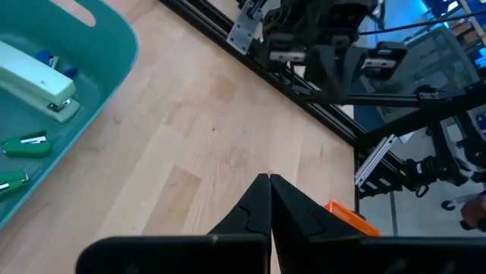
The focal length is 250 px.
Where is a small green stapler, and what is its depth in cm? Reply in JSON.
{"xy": [29, 145], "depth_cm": 26.2}
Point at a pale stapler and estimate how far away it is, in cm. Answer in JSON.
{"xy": [31, 80], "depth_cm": 25.4}
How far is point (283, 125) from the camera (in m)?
0.54
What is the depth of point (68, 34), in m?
0.30
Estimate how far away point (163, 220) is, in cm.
32.8
